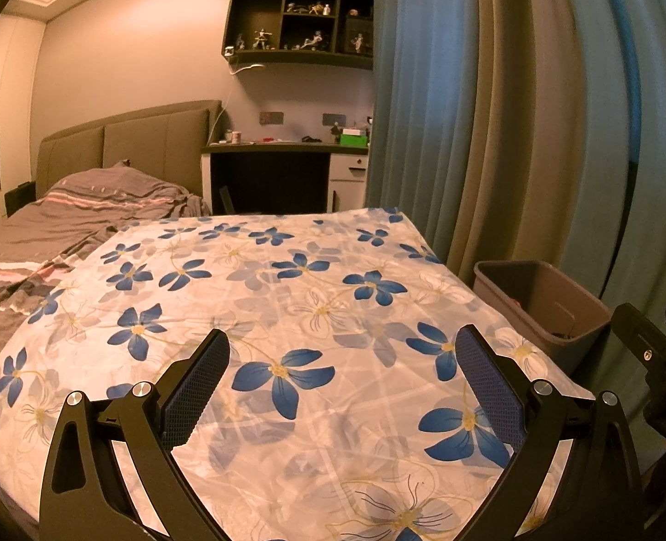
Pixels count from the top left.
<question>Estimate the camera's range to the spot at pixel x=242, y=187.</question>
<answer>Depth: 169.9 centimeters.</answer>
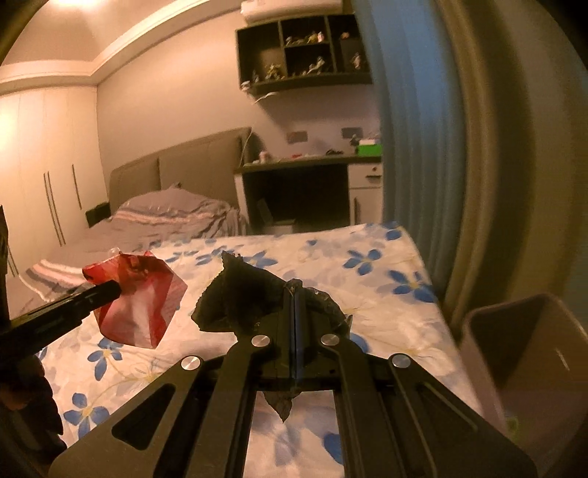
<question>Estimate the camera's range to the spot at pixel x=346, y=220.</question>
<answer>Depth: 151.1 centimeters.</answer>
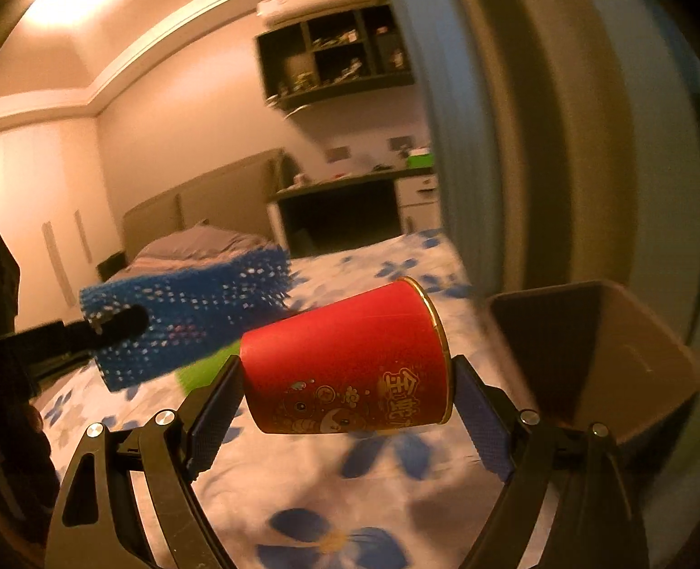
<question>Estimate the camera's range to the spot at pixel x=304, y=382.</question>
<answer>Depth: 10.8 centimeters.</answer>
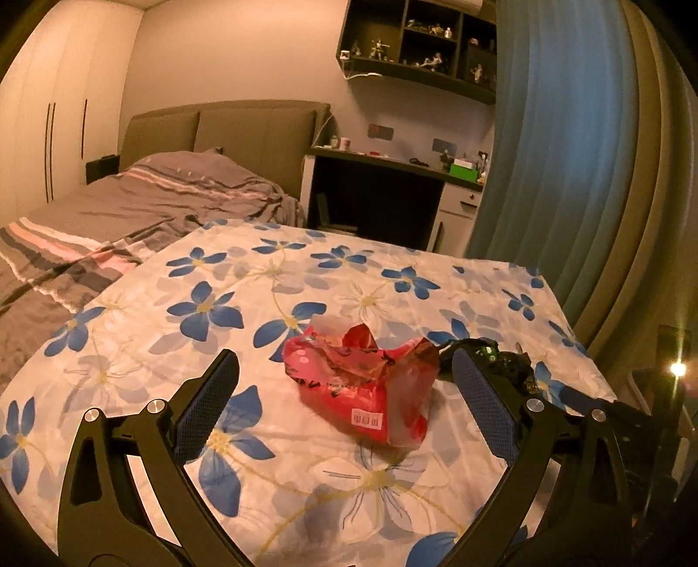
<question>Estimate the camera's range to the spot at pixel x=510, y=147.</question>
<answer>Depth: 93.5 centimeters.</answer>
